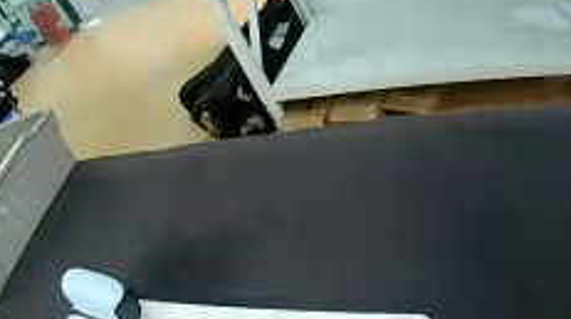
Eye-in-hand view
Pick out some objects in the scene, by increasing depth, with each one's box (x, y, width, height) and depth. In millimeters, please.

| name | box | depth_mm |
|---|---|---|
| cardboard box | [326, 91, 57, 35] | 1648 |
| cardboard box | [282, 99, 47, 32] | 1727 |

